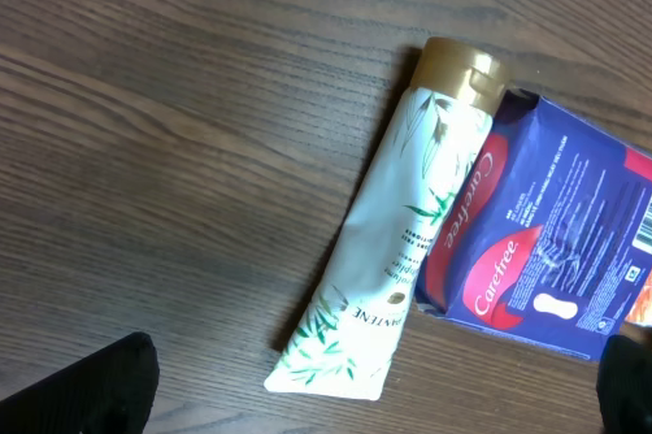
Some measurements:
Query: is the tube left of the gripper?
[A] Yes [B] No
Result: [A]
Query: If you use the tube as a reference, is the box located at 539,264 on the left or the right in the photo?
[A] right [B] left
Result: [A]
Query: In the image, is the tube down or up with respect to the box located at 539,264?
[A] up [B] down
Result: [B]
